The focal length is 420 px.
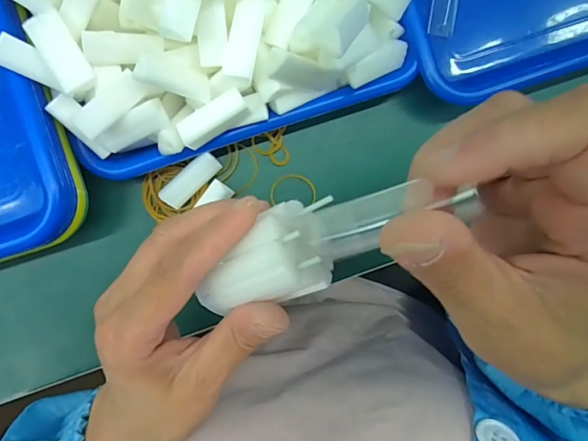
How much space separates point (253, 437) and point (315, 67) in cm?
20.6

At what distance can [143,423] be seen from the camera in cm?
19.5

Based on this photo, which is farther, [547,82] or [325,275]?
[547,82]

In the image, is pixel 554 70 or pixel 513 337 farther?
pixel 554 70

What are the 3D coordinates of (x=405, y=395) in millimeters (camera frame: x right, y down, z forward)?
(59, 94, 236)

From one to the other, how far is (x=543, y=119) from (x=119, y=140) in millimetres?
228

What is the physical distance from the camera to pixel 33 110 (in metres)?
0.237

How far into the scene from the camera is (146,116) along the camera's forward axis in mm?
245

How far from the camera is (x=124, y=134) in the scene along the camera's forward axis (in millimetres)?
250

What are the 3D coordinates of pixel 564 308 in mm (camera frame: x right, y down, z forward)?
(83, 27, 136)

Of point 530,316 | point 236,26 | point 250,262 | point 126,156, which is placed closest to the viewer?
point 530,316

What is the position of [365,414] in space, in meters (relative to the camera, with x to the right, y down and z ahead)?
(0.037, 0.101, 0.228)

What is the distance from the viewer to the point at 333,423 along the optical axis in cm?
22.4

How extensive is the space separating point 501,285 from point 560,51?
244mm

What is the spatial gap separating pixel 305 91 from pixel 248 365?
0.186 m

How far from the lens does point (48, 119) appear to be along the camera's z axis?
243 millimetres

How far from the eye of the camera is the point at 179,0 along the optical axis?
0.206m

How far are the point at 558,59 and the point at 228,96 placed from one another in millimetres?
228

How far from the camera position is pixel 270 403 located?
0.243 meters

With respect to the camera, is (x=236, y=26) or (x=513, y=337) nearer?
(x=513, y=337)

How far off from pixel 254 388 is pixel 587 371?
16.8 cm

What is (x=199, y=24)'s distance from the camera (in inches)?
9.12

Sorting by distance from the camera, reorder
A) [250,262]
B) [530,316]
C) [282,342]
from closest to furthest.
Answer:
[530,316] < [250,262] < [282,342]
